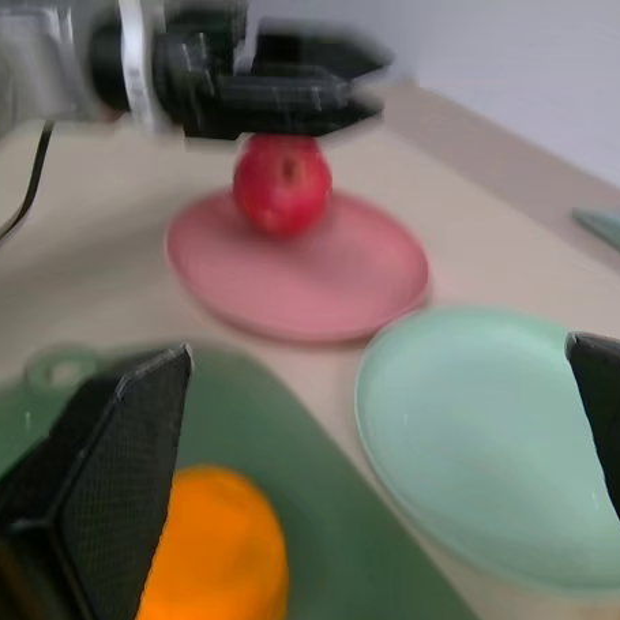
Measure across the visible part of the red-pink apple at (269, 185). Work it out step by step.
True size ≈ 7.3 cm
Opposite edges: (233, 184), (331, 189)
Apparent size = √((331 − 233)² + (189 − 184)²) = 98 px
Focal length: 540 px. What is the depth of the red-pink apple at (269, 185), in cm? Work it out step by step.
Depth = focal length × true size / apparent size = 540 × 7.3 / 98 = 40.2 cm
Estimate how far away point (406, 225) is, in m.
0.496
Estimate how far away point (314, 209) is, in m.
0.400
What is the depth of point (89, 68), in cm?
25.0
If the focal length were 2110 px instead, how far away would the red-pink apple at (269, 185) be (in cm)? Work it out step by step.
Depth = focal length × true size / apparent size = 2110 × 7.3 / 98 = 157.2 cm
